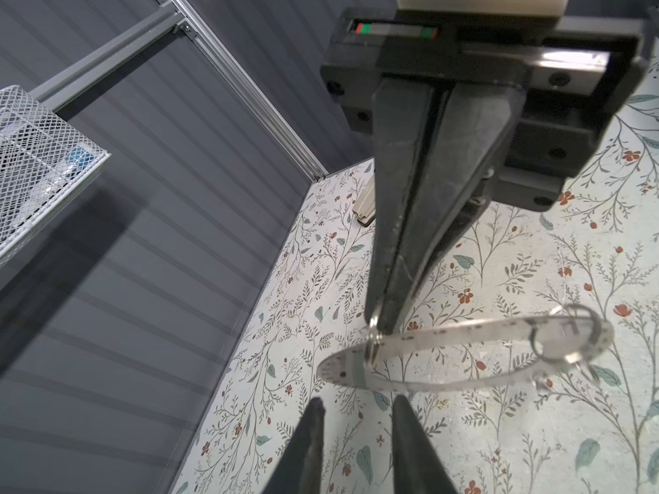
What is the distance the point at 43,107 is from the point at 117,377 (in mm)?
376

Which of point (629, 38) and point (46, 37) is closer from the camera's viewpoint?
point (629, 38)

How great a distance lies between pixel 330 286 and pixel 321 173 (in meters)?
0.457

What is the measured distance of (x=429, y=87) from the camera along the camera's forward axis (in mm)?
90

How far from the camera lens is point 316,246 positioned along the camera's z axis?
631mm

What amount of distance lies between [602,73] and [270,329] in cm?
56.0

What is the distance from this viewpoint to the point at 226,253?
66.7 centimetres

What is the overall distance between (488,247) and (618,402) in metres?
0.190

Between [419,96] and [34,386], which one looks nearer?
[419,96]

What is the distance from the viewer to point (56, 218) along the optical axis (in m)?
0.480

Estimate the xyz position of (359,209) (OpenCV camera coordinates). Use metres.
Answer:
(0.060, -0.066, 0.544)

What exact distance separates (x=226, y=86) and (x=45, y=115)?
406 mm

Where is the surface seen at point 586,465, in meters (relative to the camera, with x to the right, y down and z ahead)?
(0.195, 0.155, 0.201)

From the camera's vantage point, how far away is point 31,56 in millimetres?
483

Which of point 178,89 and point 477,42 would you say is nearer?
point 477,42

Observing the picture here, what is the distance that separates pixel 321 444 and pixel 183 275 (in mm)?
583

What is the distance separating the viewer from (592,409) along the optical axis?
0.706 ft

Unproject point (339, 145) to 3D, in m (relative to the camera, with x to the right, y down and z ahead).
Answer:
(0.032, -0.262, 0.805)

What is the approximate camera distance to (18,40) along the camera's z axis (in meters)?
0.476

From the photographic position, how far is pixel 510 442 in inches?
9.41

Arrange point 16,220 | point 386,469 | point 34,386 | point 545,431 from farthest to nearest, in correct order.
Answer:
point 34,386, point 16,220, point 386,469, point 545,431

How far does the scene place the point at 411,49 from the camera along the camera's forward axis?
3.72 inches

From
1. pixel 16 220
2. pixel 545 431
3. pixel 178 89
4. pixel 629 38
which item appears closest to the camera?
pixel 629 38
